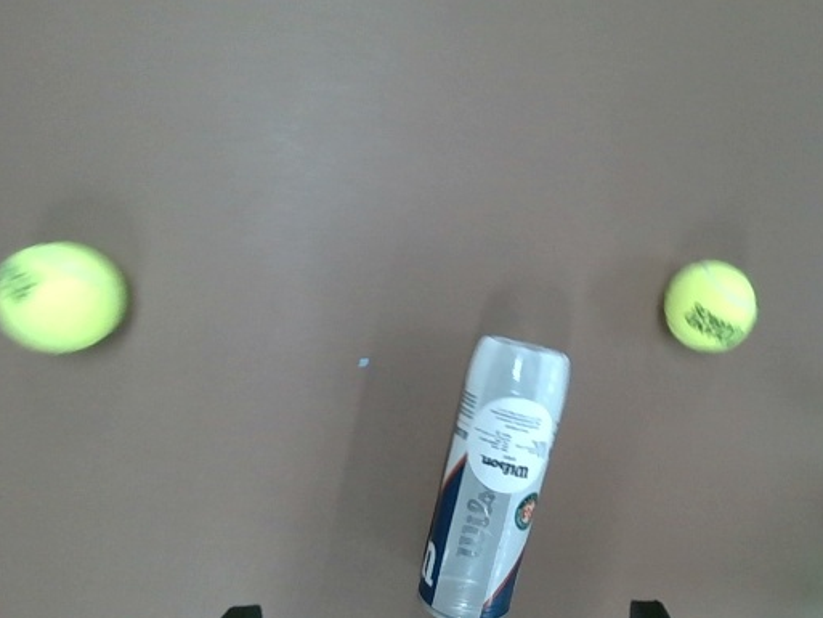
<question>Does the ball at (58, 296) lie within pixel columns width / 2 to width?
A: no B: yes</question>
<answer>A</answer>
<question>Which way should the ball slide to reach the farther side edge of the photo, right or left?
A: left B: right</question>
<answer>B</answer>
